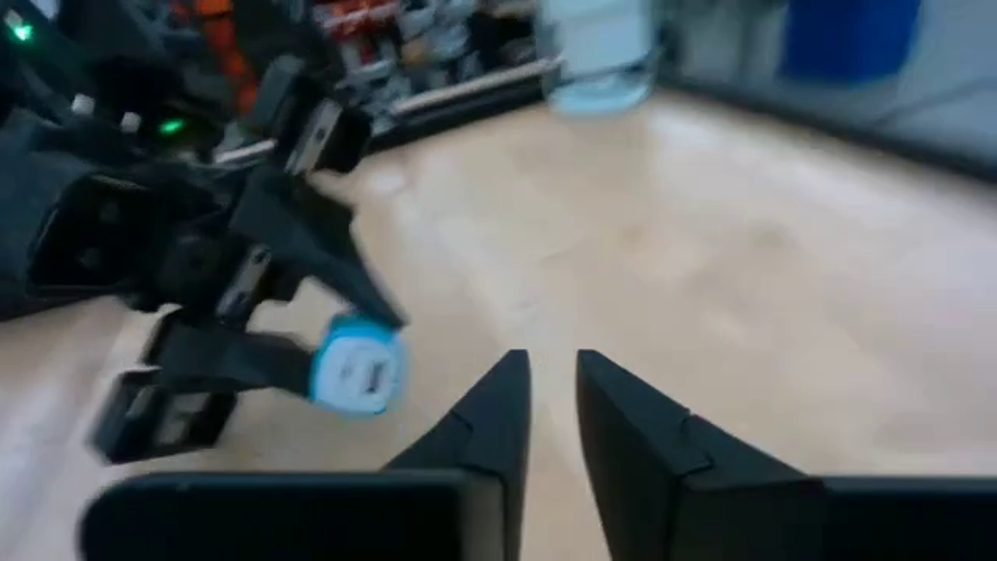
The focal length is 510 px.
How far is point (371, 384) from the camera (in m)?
0.18
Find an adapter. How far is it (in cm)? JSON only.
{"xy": [357, 370], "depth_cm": 18.2}
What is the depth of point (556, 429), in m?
0.22
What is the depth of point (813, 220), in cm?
31.2
